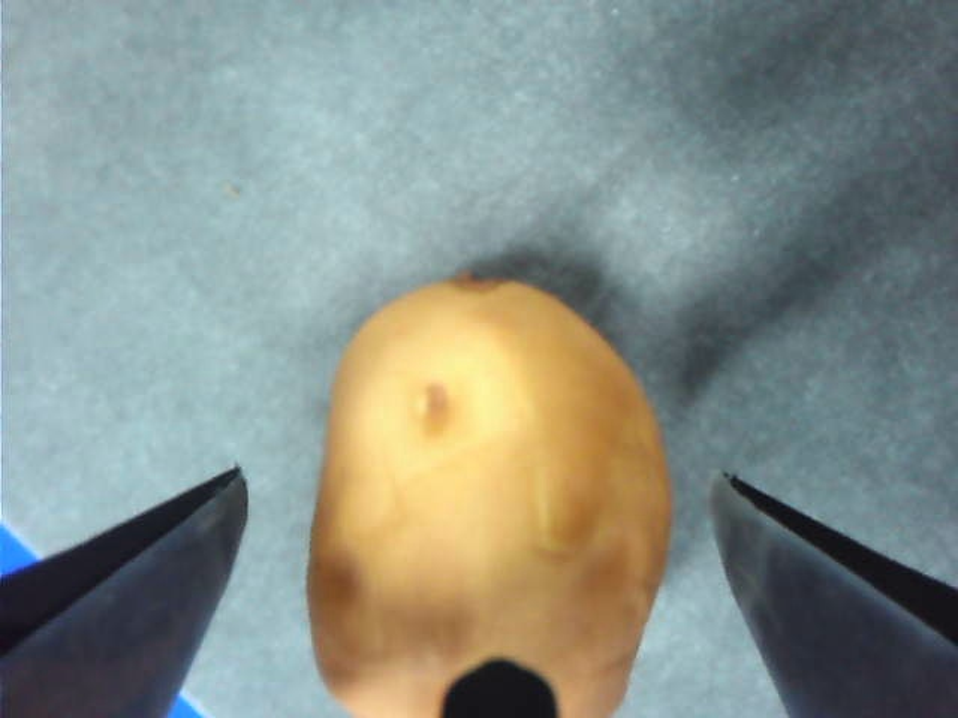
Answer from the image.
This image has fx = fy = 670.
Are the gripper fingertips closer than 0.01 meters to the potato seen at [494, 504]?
No.

